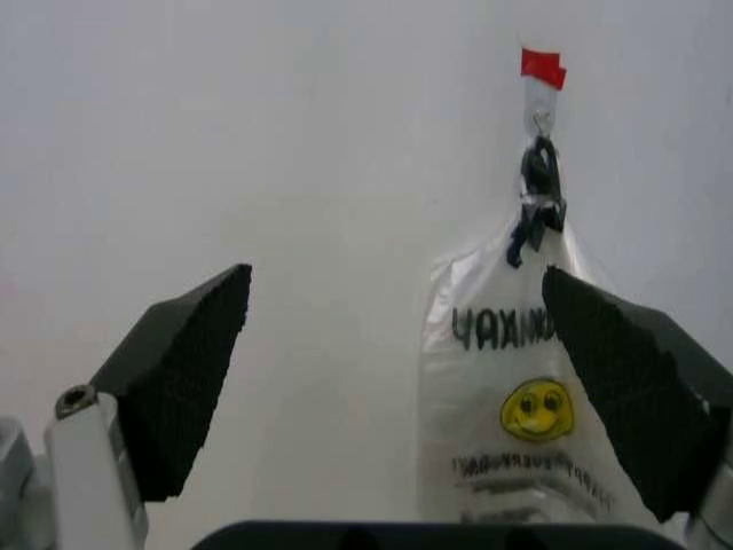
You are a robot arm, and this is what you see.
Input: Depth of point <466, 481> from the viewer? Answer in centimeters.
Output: The camera is 48.1 centimeters from point <466, 481>.
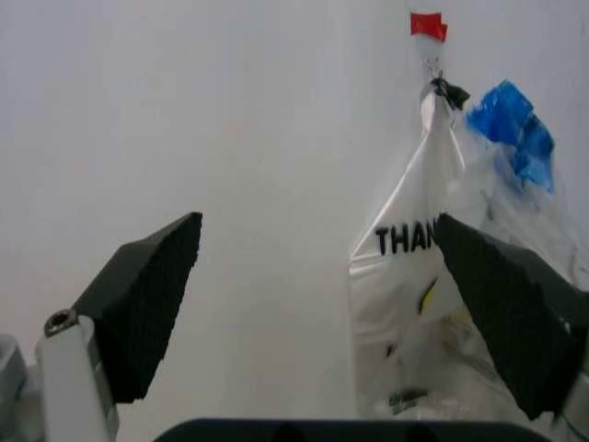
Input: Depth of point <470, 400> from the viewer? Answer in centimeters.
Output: The camera is 50.6 centimeters from point <470, 400>.
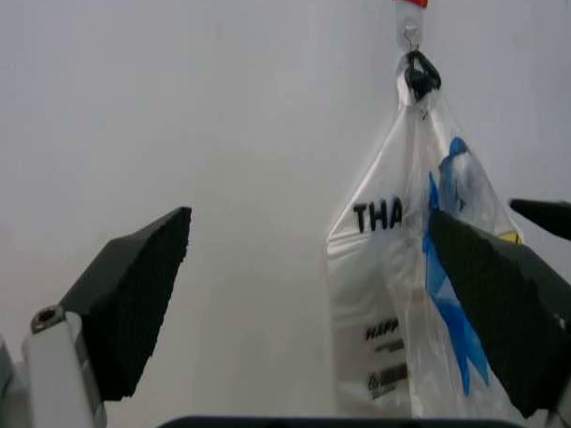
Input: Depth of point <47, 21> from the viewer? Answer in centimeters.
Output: The camera is 39.9 centimeters from point <47, 21>.
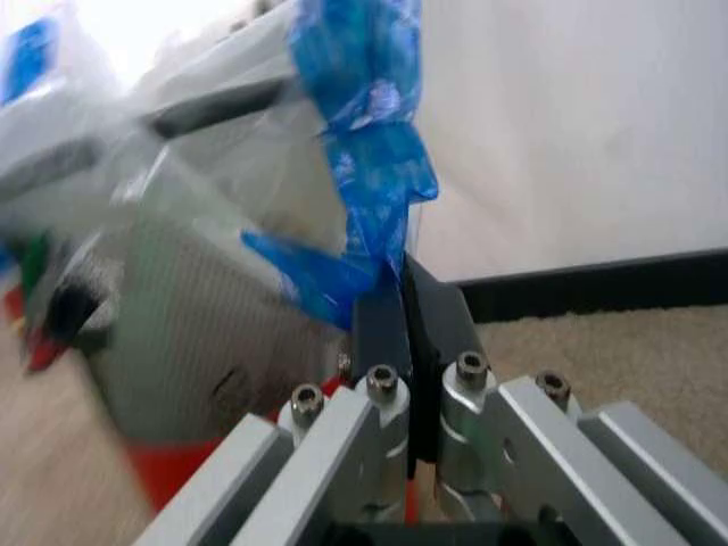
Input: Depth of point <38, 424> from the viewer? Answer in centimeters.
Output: The camera is 63.1 centimeters from point <38, 424>.
